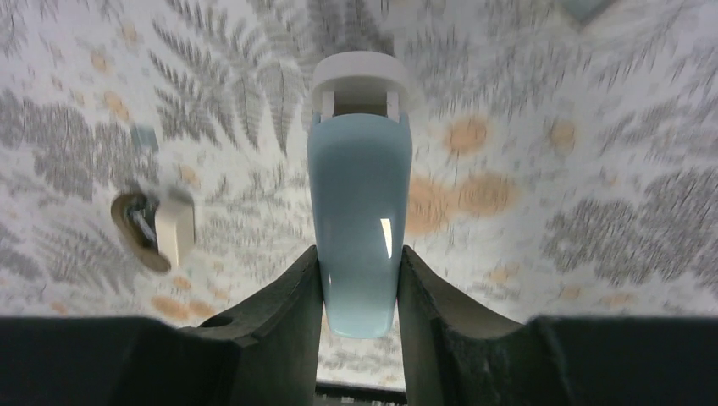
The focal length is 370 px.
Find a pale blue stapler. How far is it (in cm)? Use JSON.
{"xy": [360, 135], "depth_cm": 9.4}
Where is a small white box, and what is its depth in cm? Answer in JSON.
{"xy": [173, 216], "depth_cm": 24.9}
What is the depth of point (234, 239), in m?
0.281
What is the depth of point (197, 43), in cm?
18.9
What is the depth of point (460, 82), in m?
0.173
